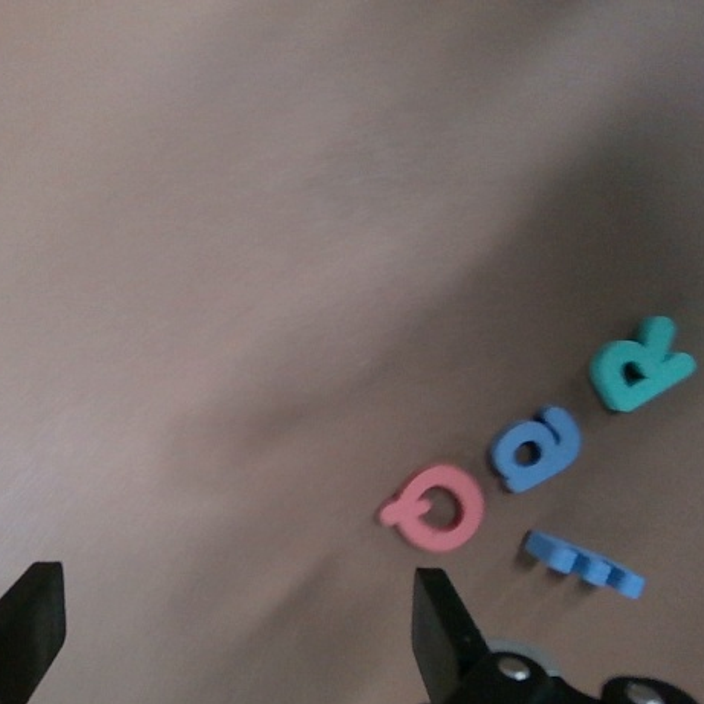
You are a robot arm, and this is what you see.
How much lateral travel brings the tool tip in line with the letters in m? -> Right: 0.101 metres
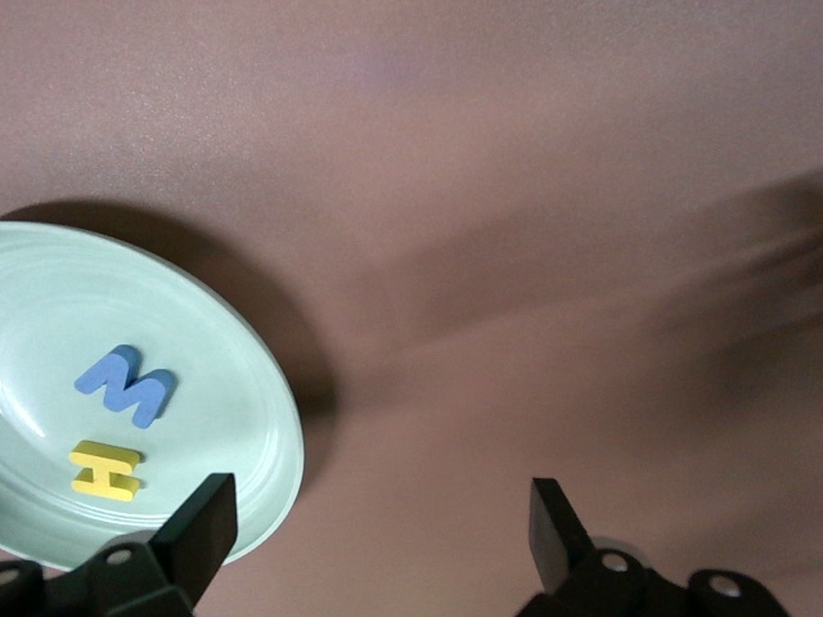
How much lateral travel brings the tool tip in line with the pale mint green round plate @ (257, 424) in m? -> Left: 0.069 metres
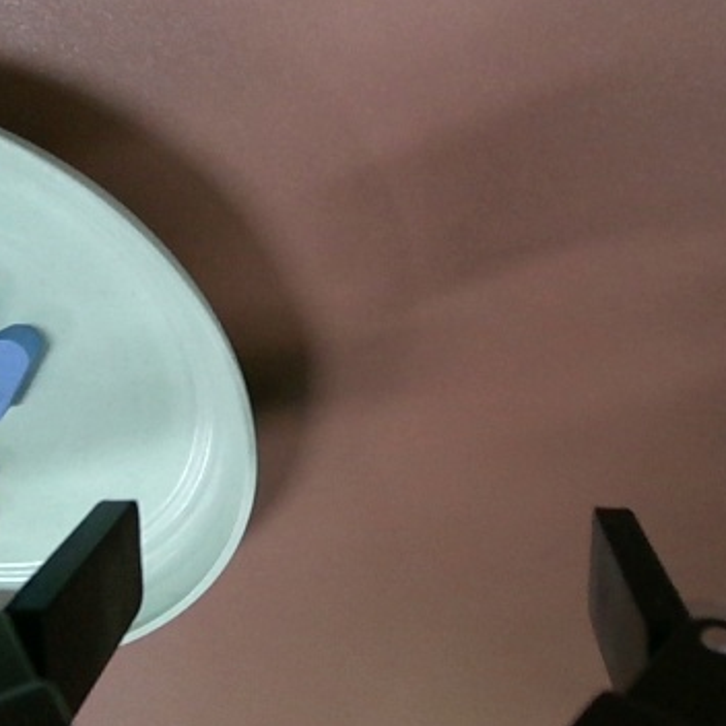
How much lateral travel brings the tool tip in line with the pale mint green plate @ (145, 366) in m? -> Left: 0.070 metres
